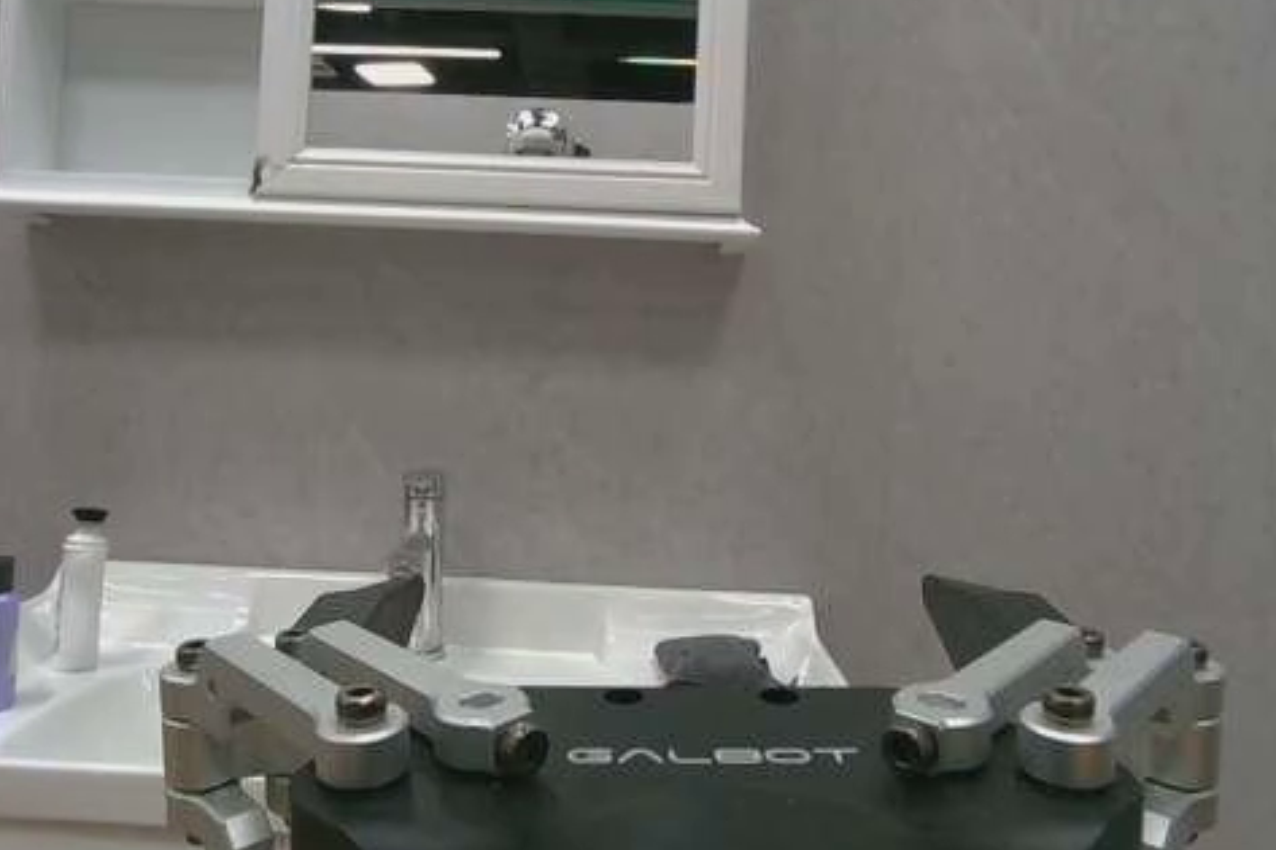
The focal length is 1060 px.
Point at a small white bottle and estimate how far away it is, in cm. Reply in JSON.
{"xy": [87, 546], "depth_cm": 91.4}
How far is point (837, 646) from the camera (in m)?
1.069
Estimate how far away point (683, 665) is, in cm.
90.2
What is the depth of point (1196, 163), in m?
1.065
